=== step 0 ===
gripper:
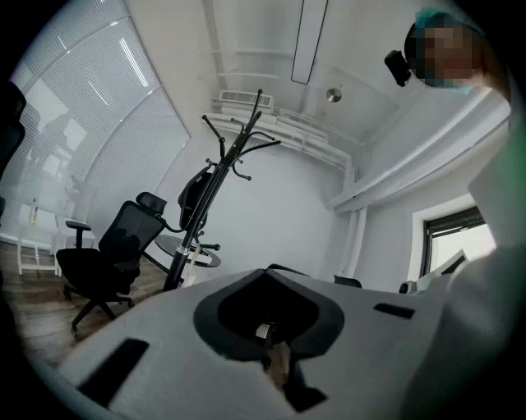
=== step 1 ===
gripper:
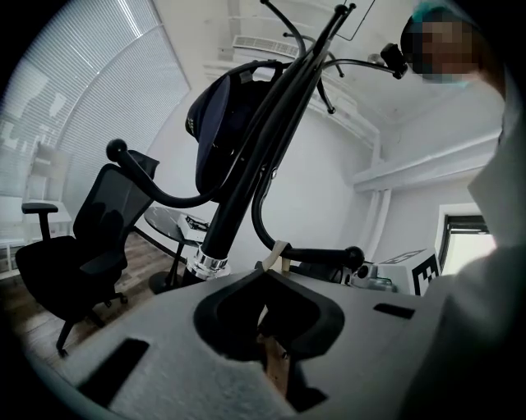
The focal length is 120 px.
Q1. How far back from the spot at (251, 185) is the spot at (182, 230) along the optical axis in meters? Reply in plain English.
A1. From the camera, the spot at (182, 230) is more distant than the spot at (251, 185) by 0.62 metres.

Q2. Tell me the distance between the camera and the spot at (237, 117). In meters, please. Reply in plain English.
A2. Judging by eye, the spot at (237, 117) is 0.18 metres from the camera.

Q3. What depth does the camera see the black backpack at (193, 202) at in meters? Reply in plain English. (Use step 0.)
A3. Along the camera's viewing axis, the black backpack at (193, 202) is 0.43 metres out.

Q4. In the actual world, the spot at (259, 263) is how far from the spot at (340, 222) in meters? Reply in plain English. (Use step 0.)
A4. distance from the spot at (259, 263) to the spot at (340, 222) is roughly 1.42 metres

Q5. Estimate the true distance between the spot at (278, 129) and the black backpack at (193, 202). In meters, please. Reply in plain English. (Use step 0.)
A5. The Euclidean distance from the spot at (278, 129) to the black backpack at (193, 202) measures 1.87 metres.

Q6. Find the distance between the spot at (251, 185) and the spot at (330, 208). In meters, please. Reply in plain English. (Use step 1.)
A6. In the real scene, the spot at (251, 185) and the spot at (330, 208) are separated by 1.70 metres, point to point.

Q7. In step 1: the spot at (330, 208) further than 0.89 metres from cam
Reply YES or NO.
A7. YES

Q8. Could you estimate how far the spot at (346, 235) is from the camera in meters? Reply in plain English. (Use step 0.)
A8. Looking through the camera, the spot at (346, 235) is about 1.76 metres away.

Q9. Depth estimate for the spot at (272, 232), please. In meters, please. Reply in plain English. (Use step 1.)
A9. Seen from the camera, the spot at (272, 232) lies at a depth of 1.50 metres.

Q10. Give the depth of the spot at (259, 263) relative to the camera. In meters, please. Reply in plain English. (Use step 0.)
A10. Judging by eye, the spot at (259, 263) is 1.64 metres from the camera.

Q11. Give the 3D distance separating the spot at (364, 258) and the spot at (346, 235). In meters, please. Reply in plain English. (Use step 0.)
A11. The distance of the spot at (364, 258) from the spot at (346, 235) is about 0.57 metres.

